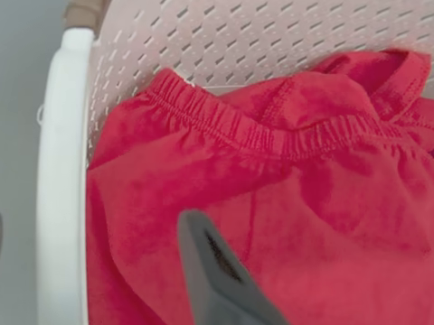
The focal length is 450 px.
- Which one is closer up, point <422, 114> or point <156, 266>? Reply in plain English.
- From the camera's viewpoint, the closer of point <422, 114> and point <156, 266> is point <156, 266>.
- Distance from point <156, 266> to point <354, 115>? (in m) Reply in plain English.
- A string stretched from point <354, 115> to point <156, 266> would measure 0.113m.
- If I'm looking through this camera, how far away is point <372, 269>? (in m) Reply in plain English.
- Point <372, 269> appears at a camera distance of 0.177m.
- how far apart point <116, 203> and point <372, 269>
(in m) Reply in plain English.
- The direct distance between point <116, 203> and point <372, 269> works out to 0.096m.
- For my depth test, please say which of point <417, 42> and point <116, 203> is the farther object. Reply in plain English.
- Comparing how far point <417, 42> and point <116, 203> are from the camera, the farther is point <417, 42>.
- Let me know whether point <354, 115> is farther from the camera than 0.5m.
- nope
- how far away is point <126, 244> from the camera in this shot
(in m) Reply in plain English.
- The depth of point <126, 244> is 0.175m.
